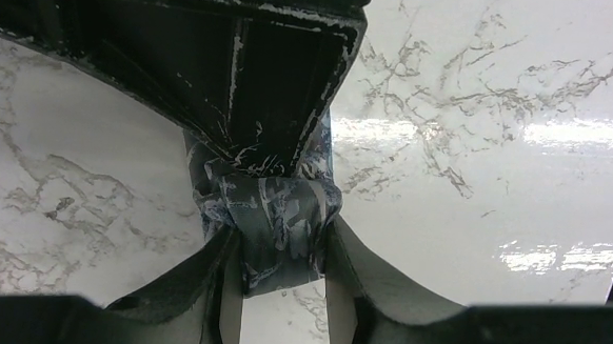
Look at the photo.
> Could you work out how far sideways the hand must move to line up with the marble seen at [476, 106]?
3.1 inches right
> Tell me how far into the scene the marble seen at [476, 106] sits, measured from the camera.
About 6.6 inches
